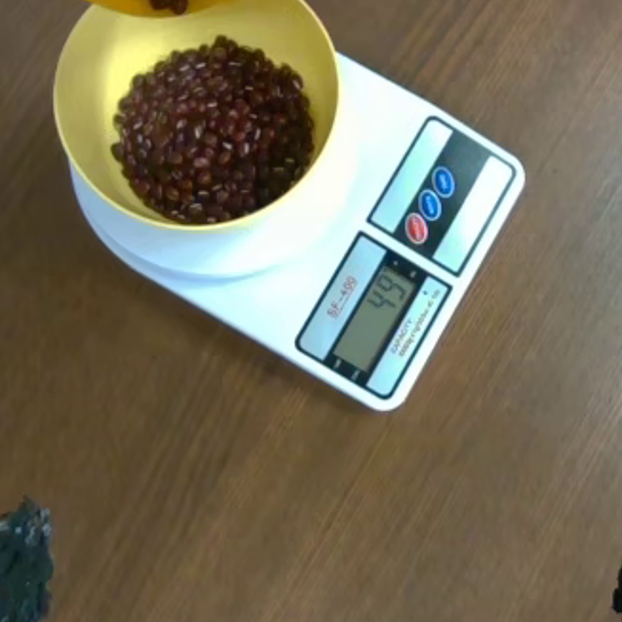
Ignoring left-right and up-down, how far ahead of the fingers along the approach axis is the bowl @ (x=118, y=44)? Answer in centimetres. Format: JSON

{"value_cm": 23.7}

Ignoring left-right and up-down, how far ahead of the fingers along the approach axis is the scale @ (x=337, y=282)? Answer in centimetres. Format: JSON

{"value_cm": 21.9}

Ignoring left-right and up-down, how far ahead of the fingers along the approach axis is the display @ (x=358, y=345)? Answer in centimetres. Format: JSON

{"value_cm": 20.5}

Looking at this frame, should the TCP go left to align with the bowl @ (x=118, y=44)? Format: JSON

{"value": true}

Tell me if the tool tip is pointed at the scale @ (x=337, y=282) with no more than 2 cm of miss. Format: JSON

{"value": false}

